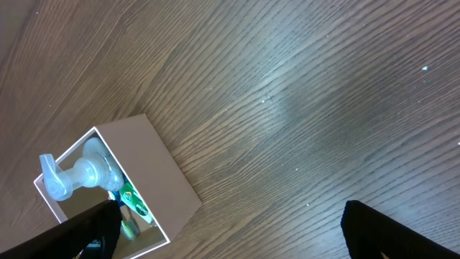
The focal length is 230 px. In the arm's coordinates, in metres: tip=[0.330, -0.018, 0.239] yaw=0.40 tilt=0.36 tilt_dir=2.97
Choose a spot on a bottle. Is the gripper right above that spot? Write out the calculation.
Bottle: at (95, 172)
Going straight down, the gripper lands at: (283, 113)
Offset right in the image: about -0.226 m
Offset up in the image: about -0.072 m
Image right, in the arm's axes = (cos(yaw), sin(yaw)) = (cos(0.40), sin(0.40)) = (0.921, 0.389)
Image up, in the arm's axes = (-sin(yaw), cos(yaw)) = (-0.389, 0.921)
Move = offset right * image right + offset up * image up = -0.226 * (0.921, 0.389) + (-0.072) * (-0.389, 0.921) = (-0.180, -0.154) m
New position = tip + move = (0.330, -0.018) + (-0.180, -0.154) = (0.150, -0.172) m
Length of the move = sqrt((-0.180)^2 + (-0.154)^2) = 0.237 m
Lined up (within 0.02 m)? 0.237 >= 0.02, so no
